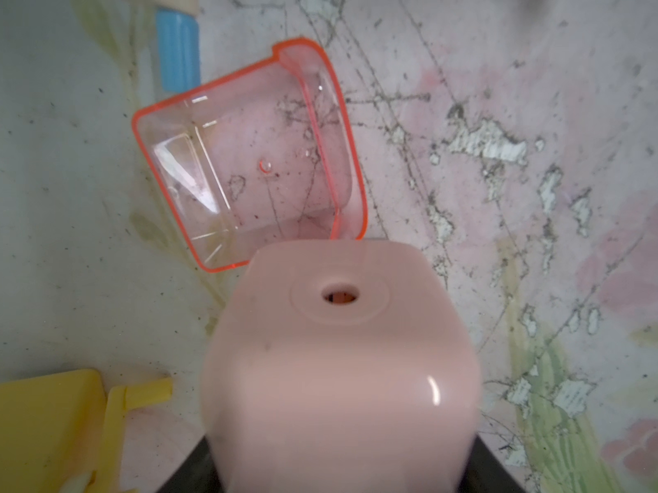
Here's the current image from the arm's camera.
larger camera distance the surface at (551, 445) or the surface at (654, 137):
The surface at (551, 445)
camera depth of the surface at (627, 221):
114 millimetres
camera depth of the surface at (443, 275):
127 millimetres
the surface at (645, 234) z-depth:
116 millimetres
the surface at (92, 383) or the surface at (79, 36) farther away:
The surface at (92, 383)
